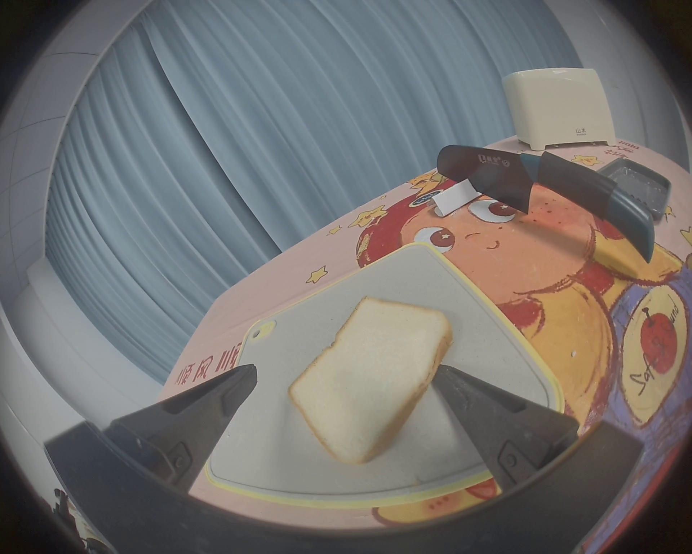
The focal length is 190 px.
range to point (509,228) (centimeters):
14.0
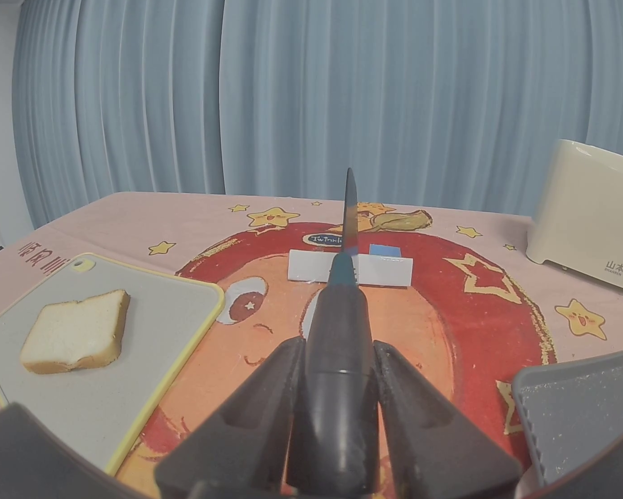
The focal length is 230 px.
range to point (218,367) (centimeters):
14.6
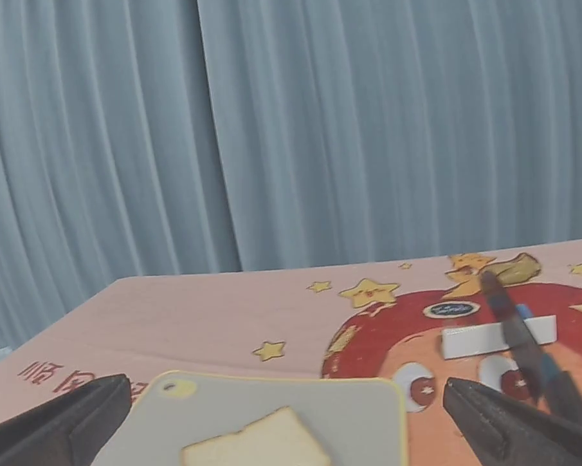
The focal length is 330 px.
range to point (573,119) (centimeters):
80.5
